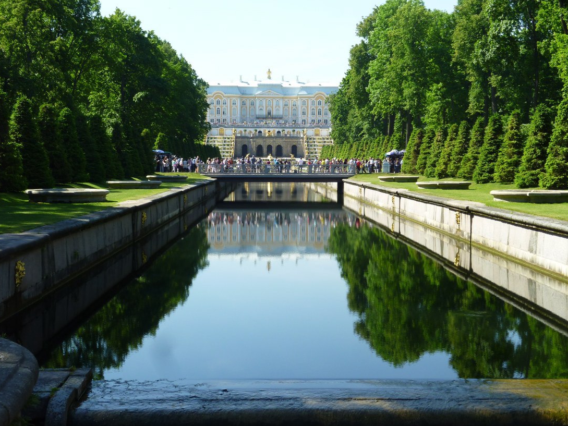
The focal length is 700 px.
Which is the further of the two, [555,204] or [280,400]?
[555,204]

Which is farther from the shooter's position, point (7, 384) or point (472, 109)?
point (472, 109)

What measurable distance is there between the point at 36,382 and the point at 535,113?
79.4 feet

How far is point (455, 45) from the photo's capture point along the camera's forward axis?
4119 centimetres

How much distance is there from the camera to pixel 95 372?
8150 mm

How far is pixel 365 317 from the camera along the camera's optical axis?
1142 cm

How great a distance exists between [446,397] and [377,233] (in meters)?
18.0

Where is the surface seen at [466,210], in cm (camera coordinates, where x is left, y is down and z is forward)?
(-499, -7, 1902)

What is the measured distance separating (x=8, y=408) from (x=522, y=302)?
959 cm

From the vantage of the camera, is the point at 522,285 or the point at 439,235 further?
the point at 439,235

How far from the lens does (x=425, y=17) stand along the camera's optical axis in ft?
152

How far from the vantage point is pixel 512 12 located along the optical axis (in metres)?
33.6

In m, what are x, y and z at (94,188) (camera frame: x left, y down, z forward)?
(6.70, -0.87, 24.70)

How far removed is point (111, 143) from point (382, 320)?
26.3m

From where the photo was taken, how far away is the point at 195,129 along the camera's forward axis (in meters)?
63.0

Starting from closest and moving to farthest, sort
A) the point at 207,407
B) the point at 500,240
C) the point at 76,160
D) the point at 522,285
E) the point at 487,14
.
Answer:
the point at 207,407, the point at 522,285, the point at 500,240, the point at 76,160, the point at 487,14

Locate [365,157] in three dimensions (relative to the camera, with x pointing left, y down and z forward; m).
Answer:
(-7.32, -4.99, 62.37)

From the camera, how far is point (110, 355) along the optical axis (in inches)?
355

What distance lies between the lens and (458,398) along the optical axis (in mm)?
5905

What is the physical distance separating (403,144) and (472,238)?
35.3 metres

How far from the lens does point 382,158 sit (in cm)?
5599

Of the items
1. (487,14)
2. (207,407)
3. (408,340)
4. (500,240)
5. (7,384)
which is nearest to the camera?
(7,384)

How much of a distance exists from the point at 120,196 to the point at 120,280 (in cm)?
965
